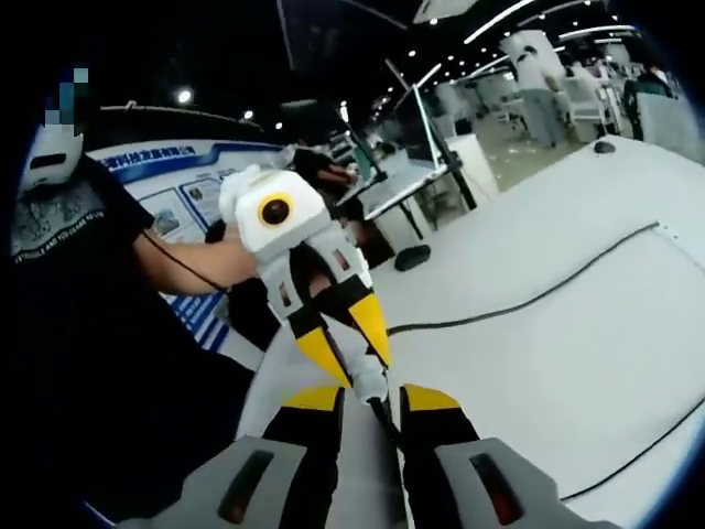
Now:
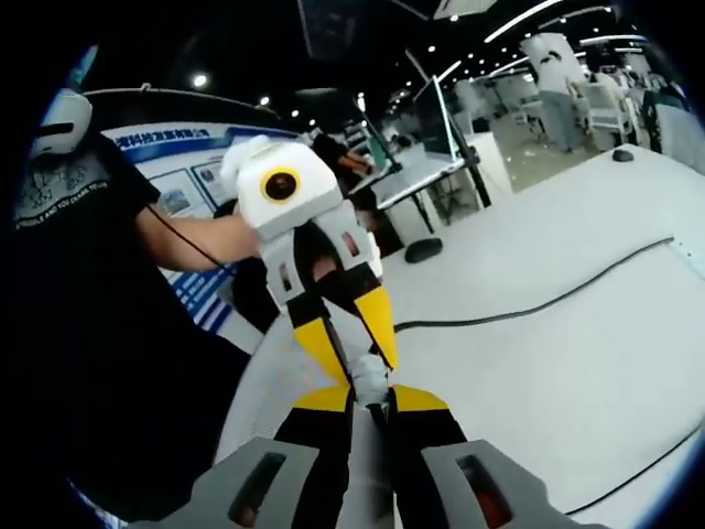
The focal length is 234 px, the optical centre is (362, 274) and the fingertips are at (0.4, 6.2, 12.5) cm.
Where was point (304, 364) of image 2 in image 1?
[309, 370]
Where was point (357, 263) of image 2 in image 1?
[348, 276]
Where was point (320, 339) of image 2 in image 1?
[320, 348]
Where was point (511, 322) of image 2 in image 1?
[501, 319]
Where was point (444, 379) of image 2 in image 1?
[441, 376]
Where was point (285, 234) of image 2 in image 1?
[282, 255]
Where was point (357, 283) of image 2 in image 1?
[350, 294]
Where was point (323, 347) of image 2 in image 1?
[324, 354]
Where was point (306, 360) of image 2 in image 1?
[310, 367]
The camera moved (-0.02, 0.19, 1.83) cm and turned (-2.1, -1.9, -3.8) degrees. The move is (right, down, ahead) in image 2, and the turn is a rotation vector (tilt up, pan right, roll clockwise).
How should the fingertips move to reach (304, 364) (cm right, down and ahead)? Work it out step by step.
Same point in image 1: (309, 370)
Lens distortion: small
With the camera's turn undone = (309, 370) rotated by (2.1, 1.9, 3.8) degrees = (312, 356)
Shift in x = 312 - 304 = 8 px, too small to triangulate
Estimated depth ~ 31.0 cm
Right of the camera ~ -8.3 cm
Down from the camera ~ 12.9 cm
From the fingertips = (right, down, depth) - fingertips = (-8.3, 12.9, 31.0) - (0.4, 6.2, 12.5) = (-8.7, 6.7, 18.5) cm
Would closing now pinch that exact spot? no
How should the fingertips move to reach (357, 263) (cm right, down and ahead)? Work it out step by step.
Same point in image 1: (348, 276)
Lens distortion: small
With the camera's turn undone = (348, 276) rotated by (2.1, 1.9, 3.8) degrees = (356, 267)
Shift in y = 267 - 263 = 4 px, too small to triangulate
Estimated depth ~ 16.8 cm
Right of the camera = (x - centre x) * depth / focal length = (357 - 362) * 16.8 / 234 = -0.4 cm
Down from the camera = (y - centre y) * depth / focal length = (263 - 274) * 16.8 / 234 = -0.8 cm
From the fingertips = (right, down, depth) - fingertips = (-0.4, -0.8, 16.8) - (0.4, 6.2, 12.5) = (-0.8, -7.0, 4.3) cm
Would closing now pinch that exact spot? no
